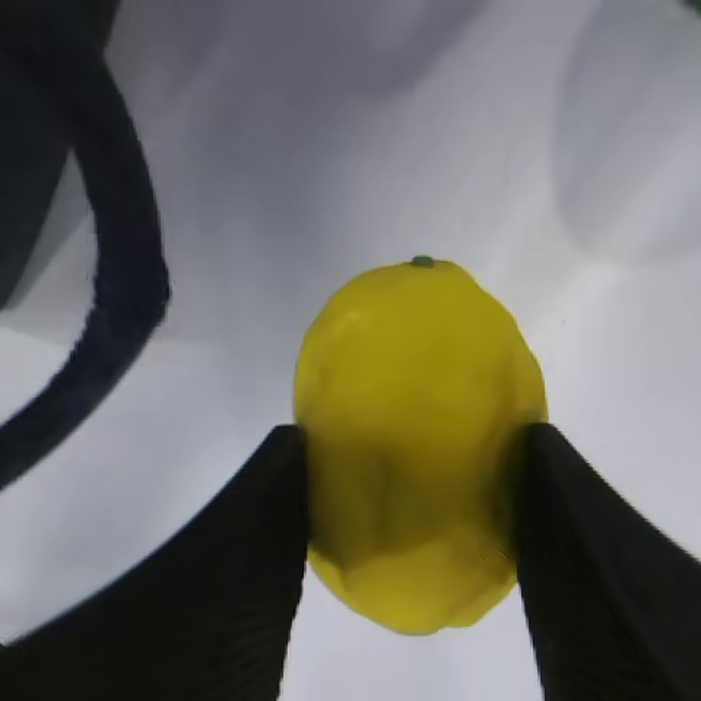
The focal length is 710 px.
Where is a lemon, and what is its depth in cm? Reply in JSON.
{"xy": [419, 386], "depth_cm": 11.0}
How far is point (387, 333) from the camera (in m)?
0.114
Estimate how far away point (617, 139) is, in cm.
18.6
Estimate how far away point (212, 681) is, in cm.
6.5
